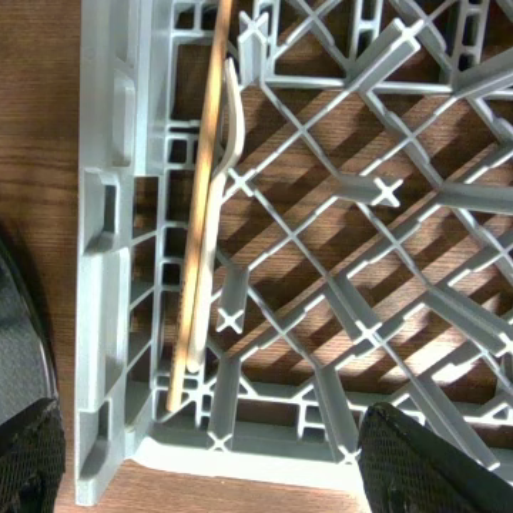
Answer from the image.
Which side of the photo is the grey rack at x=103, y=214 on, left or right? left
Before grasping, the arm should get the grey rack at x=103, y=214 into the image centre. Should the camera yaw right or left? left
